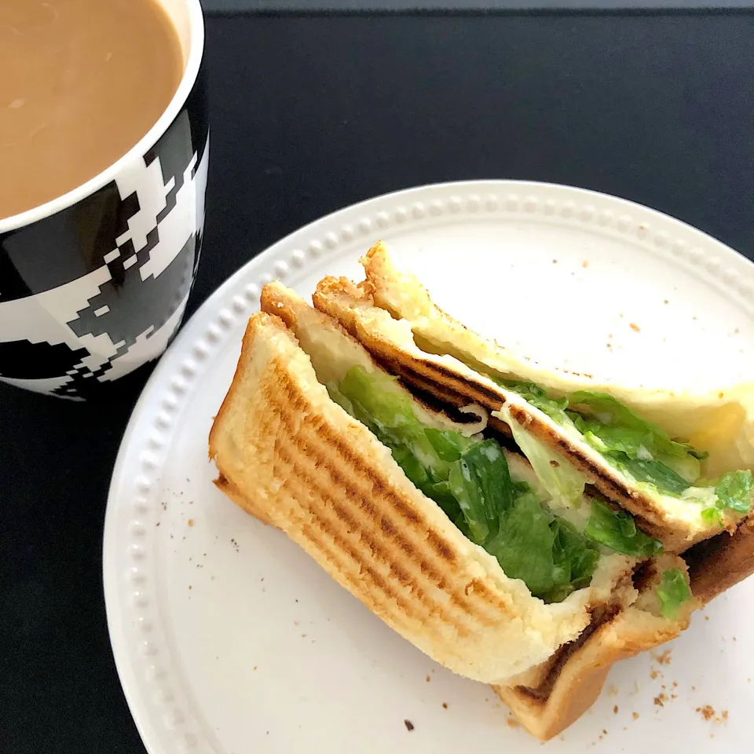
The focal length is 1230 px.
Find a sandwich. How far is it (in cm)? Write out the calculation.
Location: (444, 507)
Endpoints: (240, 354), (633, 653)
Apparent size = sqrt((633 - 240)^2 + (653 - 354)^2) = 494 px
Real size: about 12.1 cm
Depth = focal length * real size / apparent size = 1230 * 12.1 / 494 = 30.1 cm
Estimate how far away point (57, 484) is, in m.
0.345
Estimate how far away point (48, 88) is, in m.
0.289
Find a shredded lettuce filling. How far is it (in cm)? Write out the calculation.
Location: (487, 493)
Endpoints: (329, 385), (593, 569)
Apparent size = sqrt((593 - 329)^2 + (569 - 385)^2) = 322 px
Real size: about 7.8 cm
Depth = focal length * real size / apparent size = 1230 * 7.8 / 322 = 29.8 cm
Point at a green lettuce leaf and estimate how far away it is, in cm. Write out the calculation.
Location: (625, 425)
Endpoints: (569, 397), (704, 456)
Apparent size = sqrt((704 - 569)^2 + (456 - 397)^2) = 147 px
Real size: about 3.7 cm
Depth = focal length * real size / apparent size = 1230 * 3.7 / 147 = 31.0 cm
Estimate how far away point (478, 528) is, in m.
0.297
